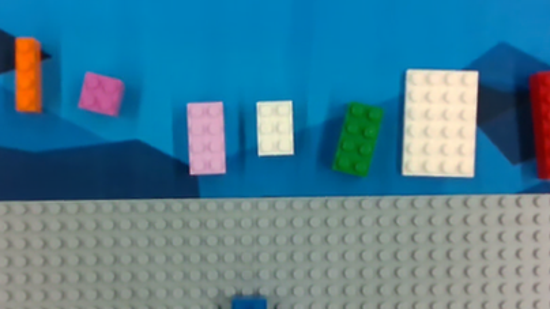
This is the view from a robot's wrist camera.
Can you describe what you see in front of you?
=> Several toy building bricks in different colours are spread out in a row on a blue patterned surface, above a grey studded baseplate with a blue brick at its lower edge.
Let me know the depth of the grey studded plate at (511, 296).
=> 11.5 in
What distance is the spot at pixel (119, 17) from the camera at?
=> 11.3 in
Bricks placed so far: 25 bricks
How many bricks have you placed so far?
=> 25 bricks
Is the camera more than 20 in away from the spot at (210, 10)?
=> no
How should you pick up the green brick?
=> Grip it gently by its long sides
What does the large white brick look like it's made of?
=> It looks like it's made of hard, moulded plastic.
